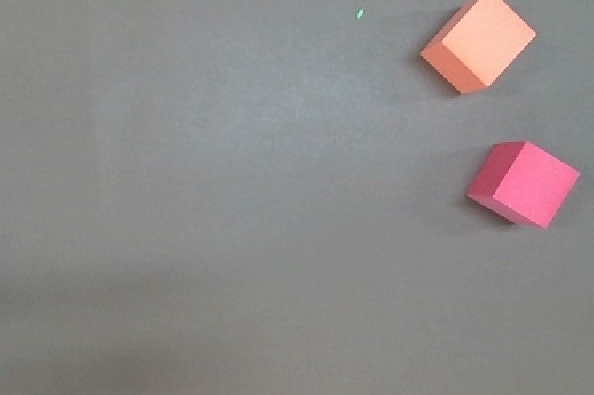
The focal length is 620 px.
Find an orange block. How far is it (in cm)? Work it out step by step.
Location: (484, 35)
Opposite edges: (453, 18), (503, 69)
Apparent span = √((503 - 453)² + (69 - 18)²) = 71 px
Physical span ≈ 6.5 cm
Distance from the camera = focal length · physical span / apparent span = 620 · 6.5 / 71 = 56.8 cm
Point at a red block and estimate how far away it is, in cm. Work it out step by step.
Location: (524, 181)
Opposite edges: (486, 161), (560, 205)
Apparent span = √((560 - 486)² + (205 - 161)²) = 86 px
Physical span ≈ 8.0 cm
Distance from the camera = focal length · physical span / apparent span = 620 · 8.0 / 86 = 57.7 cm
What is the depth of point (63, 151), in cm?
61.2
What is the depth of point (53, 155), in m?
0.613
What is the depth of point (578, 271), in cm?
64.3
